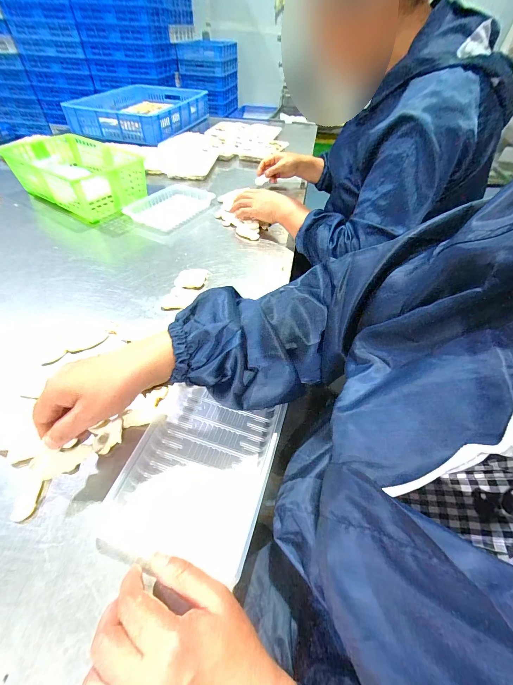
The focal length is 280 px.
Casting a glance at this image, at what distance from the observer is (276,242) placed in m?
0.67

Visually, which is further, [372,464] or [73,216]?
[73,216]

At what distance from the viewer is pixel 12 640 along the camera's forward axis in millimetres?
232

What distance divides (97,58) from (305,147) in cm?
164.6

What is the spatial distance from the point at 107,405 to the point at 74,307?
0.31m

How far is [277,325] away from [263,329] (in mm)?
18

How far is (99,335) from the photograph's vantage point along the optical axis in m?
0.44

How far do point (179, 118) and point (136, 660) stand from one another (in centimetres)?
142.9

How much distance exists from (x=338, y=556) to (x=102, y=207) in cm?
82.1

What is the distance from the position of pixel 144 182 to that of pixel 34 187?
0.913 feet

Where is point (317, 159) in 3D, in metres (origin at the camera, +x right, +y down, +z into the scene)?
(0.179, -0.539, 0.825)

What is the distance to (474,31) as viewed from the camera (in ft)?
1.50

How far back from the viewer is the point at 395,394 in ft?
0.64

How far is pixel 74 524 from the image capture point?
283 mm

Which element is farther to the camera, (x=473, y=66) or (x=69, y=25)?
(x=69, y=25)

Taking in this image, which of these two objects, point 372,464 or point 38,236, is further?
point 38,236

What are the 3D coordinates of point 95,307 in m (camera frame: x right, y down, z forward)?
(-0.276, -0.061, 0.480)

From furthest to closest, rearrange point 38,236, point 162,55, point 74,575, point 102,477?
point 162,55, point 38,236, point 102,477, point 74,575

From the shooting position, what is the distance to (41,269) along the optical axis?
55.2 cm

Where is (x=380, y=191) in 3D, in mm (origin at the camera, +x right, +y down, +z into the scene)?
(222, -270, 500)

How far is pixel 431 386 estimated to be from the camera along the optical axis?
0.18 metres

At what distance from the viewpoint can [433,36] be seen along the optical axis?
0.46 meters

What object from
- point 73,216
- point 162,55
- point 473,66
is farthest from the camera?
point 162,55
